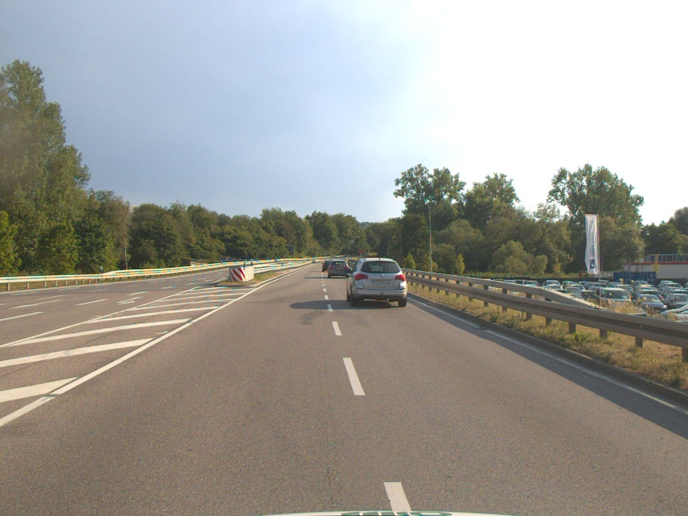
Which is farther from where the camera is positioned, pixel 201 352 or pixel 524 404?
pixel 201 352

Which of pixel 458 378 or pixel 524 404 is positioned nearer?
pixel 524 404

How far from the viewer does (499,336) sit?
13.9 m

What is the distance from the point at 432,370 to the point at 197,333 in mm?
5956

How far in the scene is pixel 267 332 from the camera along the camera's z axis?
1434 cm

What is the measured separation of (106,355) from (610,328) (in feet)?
25.6

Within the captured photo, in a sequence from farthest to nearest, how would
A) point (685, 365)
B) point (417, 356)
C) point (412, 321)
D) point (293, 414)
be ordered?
point (412, 321)
point (417, 356)
point (685, 365)
point (293, 414)

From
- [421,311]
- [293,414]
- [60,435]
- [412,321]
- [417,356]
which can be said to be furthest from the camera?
[421,311]

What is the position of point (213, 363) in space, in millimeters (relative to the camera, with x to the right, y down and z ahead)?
(-1889, 1455, 10102)

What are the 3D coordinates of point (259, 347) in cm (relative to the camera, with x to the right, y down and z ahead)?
(-144, 146, 1193)

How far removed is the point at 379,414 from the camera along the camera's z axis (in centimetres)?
695

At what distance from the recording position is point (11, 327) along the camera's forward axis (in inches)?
639

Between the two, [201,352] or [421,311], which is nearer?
[201,352]

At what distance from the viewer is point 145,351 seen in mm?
11249

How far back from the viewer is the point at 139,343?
40.3ft

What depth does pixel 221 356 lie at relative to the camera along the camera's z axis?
35.3 feet

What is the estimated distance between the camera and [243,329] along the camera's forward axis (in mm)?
14843

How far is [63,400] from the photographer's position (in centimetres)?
742

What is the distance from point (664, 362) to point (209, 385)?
19.7 feet

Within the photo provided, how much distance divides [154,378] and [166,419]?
2.21 m

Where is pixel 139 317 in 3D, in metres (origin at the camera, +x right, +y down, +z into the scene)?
(-5.16, 1.43, 17.63)

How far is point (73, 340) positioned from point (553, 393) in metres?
8.69

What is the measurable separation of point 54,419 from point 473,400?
424cm
